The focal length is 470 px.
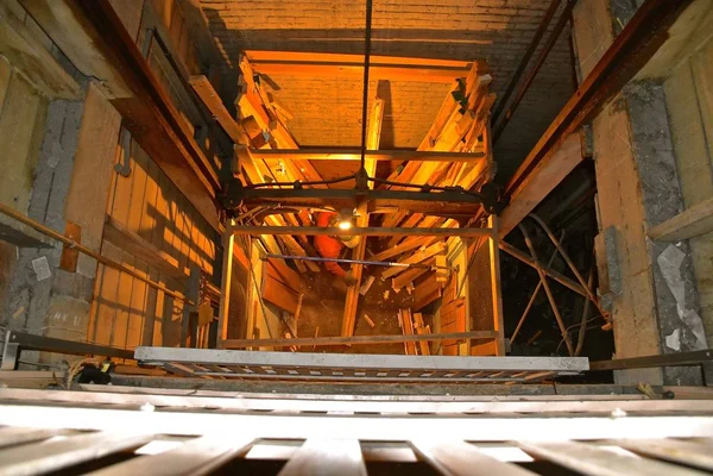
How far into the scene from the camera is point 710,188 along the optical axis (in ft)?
9.35

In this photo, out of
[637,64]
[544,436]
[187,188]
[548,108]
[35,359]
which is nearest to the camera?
[544,436]

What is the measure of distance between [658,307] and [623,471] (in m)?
2.33

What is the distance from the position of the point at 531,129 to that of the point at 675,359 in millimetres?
5001

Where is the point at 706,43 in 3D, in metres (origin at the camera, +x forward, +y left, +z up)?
(2.91, -2.18, 1.21)

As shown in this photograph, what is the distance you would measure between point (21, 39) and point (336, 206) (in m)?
3.17

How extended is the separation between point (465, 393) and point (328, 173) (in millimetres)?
5552

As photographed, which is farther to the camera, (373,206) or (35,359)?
(373,206)

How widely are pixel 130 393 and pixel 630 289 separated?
10.1ft

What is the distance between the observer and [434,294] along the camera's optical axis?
314 inches

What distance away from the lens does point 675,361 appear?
2248 millimetres

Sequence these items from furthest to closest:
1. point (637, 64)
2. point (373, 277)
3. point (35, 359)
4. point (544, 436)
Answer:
point (373, 277), point (637, 64), point (35, 359), point (544, 436)

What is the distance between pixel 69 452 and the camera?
3.26 ft

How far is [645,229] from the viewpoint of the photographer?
9.96 feet

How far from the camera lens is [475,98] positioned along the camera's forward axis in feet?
17.3

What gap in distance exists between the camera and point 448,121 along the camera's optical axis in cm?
606

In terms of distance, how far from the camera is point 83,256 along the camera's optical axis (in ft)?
10.1

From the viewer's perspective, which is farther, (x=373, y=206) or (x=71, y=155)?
(x=373, y=206)

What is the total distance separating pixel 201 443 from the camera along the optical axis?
118 centimetres

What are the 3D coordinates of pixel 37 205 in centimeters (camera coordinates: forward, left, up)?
(288, 197, 20)

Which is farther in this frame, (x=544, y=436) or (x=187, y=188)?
(x=187, y=188)

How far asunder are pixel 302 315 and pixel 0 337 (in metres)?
6.28

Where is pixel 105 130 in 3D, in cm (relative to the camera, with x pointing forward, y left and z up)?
(331, 178, 76)
